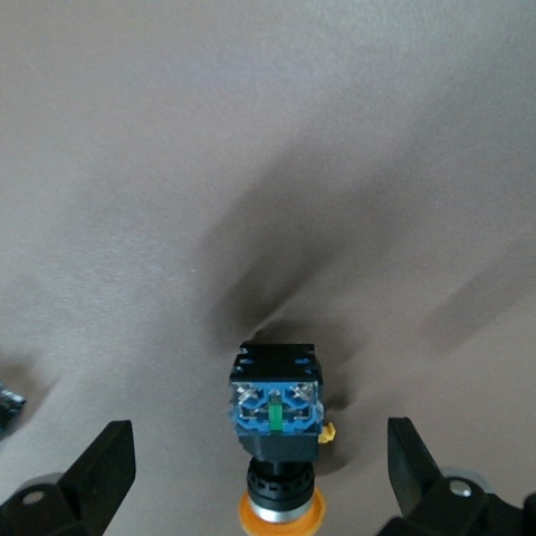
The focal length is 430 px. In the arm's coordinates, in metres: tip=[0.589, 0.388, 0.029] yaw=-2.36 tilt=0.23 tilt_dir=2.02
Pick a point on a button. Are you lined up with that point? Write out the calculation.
Button: pixel (277, 430)
Spot straight below the gripper: (261, 425)
Error right in the image: about 0.006 m
Error up in the image: about -0.003 m
Image right, in the arm's axes = (cos(yaw), sin(yaw)) = (cos(-2.36), sin(-2.36)) = (-0.710, -0.704)
Image up, in the arm's axes = (-sin(yaw), cos(yaw)) = (0.704, -0.710)
Move = error right * image right + error up * image up = 0.006 * (-0.710, -0.704) + (-0.003) * (0.704, -0.710) = (-0.006, -0.002) m
Goal = tip + move = (0.589, 0.388) + (-0.006, -0.002) = (0.583, 0.386) m
Distance to move = sqrt((-0.006)^2 + (-0.002)^2) = 0.006 m
Lined up (within 0.02 m)? 0.006 < 0.02, so yes
